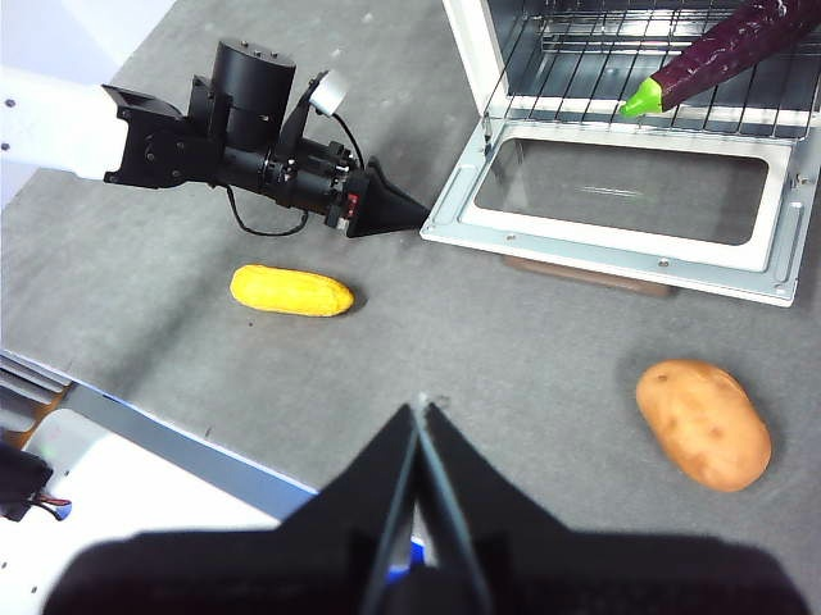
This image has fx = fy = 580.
A gripper closing on the brown potato needs an opening of about 2.4 in.
Between the oven door and the eggplant, the more distant from the lens is the oven door.
The brown potato sits 14.0 in from the camera.
